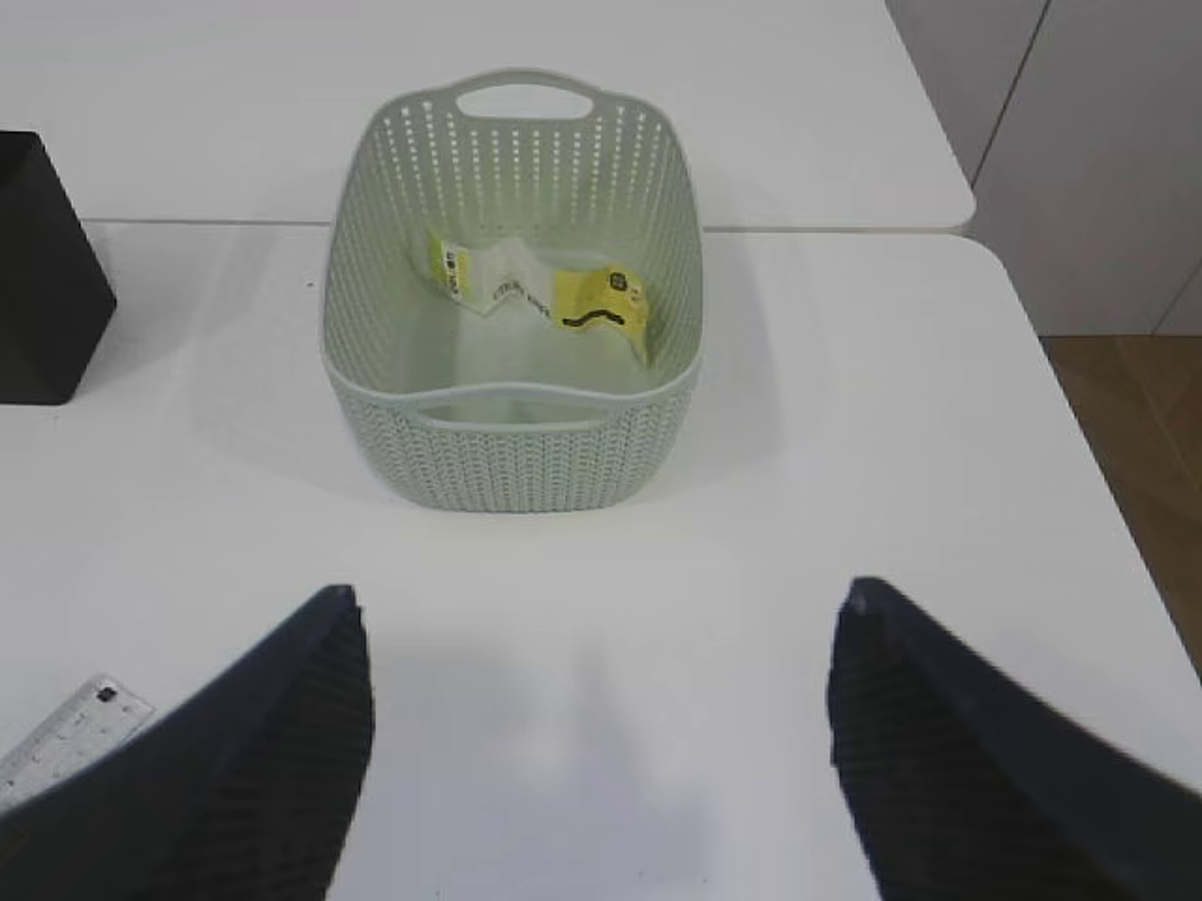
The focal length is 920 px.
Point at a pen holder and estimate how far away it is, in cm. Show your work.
Position in the image: (47, 263)
Edge pixels: (58, 179), (58, 404)
Span in the image = 404 - 179 = 225 px
Real span ~ 10.4 cm
Depth = focal length * real span / span in the image = 920 * 10.4 / 225 = 42.5 cm
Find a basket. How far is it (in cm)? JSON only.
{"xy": [517, 432], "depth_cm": 34.8}
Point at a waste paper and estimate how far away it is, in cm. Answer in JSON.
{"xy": [601, 306], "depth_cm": 47.6}
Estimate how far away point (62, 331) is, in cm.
43.4
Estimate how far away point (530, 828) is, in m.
0.327
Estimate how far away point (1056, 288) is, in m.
1.423
